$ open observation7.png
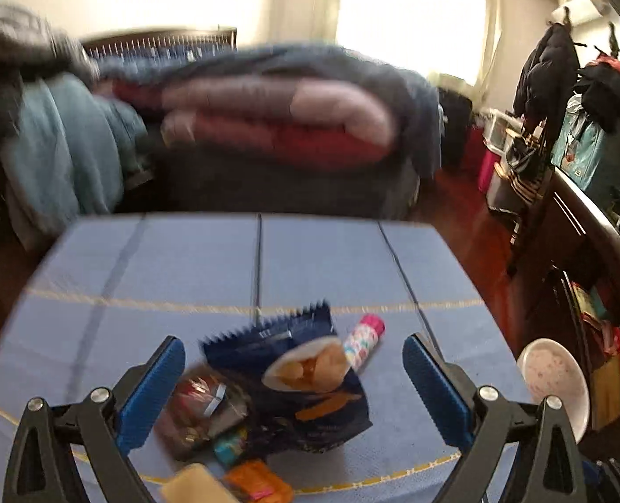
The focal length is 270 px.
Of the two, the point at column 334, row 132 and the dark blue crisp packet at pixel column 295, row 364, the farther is the point at column 334, row 132.
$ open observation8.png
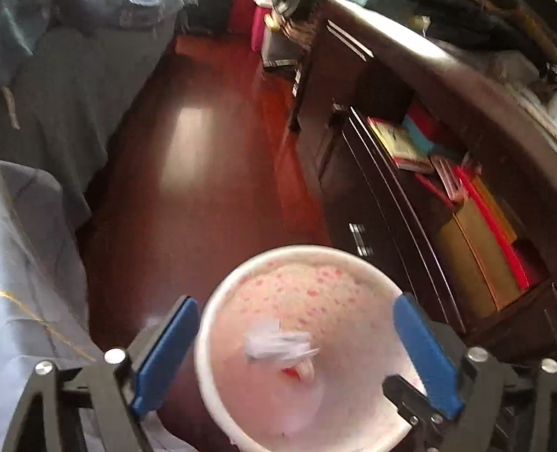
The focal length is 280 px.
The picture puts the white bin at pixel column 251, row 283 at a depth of 275 millimeters.
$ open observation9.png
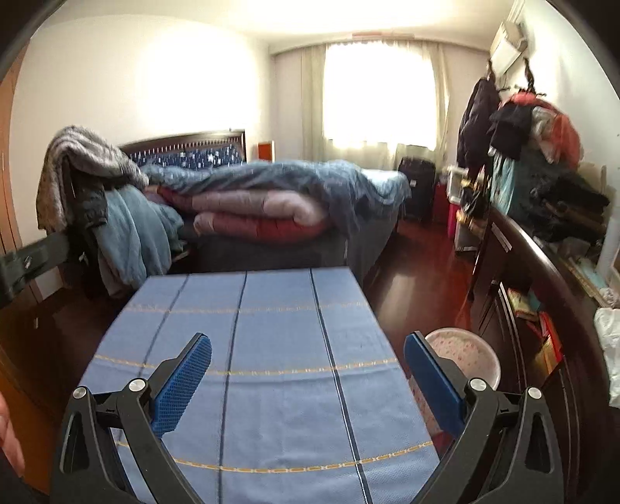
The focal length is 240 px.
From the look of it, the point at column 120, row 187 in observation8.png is 811 millimeters from the camera.
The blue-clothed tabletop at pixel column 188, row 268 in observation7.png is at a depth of 274 millimeters.
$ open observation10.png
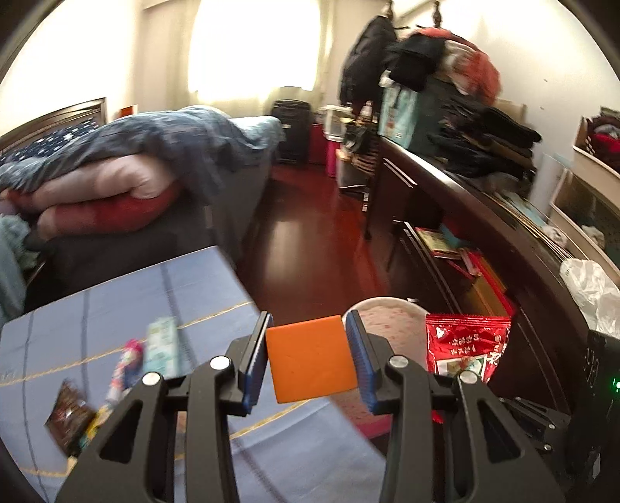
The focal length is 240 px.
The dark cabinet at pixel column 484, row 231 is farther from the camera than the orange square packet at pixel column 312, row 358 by 359 millimeters.
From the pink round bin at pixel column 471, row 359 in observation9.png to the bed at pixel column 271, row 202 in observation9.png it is 716 millimeters.
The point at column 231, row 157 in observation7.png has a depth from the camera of 529 millimeters.
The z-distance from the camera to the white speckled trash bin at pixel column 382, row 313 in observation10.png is 481 millimeters.
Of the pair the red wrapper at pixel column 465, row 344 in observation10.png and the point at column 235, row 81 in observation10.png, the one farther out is the point at column 235, row 81 in observation10.png.
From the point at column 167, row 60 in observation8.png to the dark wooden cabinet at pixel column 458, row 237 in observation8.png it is 1809 millimeters.
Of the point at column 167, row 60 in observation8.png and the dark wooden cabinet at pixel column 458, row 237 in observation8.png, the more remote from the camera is the point at column 167, row 60 in observation8.png.
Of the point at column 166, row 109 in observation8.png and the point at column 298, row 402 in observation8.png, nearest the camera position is the point at column 298, row 402 in observation8.png.
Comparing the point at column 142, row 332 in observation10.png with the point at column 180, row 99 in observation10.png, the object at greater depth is the point at column 180, row 99 in observation10.png.
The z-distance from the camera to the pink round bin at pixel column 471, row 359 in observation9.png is 474 millimeters.
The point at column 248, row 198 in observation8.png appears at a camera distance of 914 millimeters.
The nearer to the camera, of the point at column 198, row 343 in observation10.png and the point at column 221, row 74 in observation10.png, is the point at column 198, row 343 in observation10.png.
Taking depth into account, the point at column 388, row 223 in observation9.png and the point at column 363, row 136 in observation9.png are 1859 millimeters apart.
